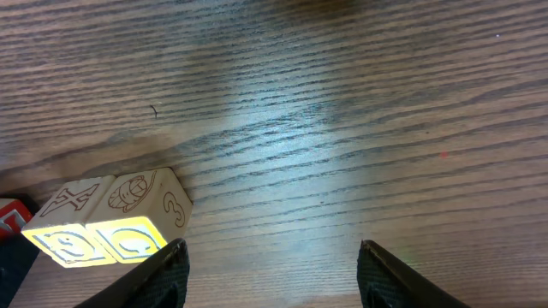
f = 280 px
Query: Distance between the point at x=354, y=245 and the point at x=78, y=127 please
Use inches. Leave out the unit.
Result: 6.2
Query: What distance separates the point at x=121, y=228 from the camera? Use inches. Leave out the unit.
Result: 4.5
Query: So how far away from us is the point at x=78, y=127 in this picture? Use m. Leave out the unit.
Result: 0.120
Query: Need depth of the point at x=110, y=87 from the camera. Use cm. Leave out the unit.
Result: 10.9
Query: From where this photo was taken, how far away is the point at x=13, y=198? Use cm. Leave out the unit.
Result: 14.4
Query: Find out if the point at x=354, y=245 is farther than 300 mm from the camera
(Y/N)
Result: N.
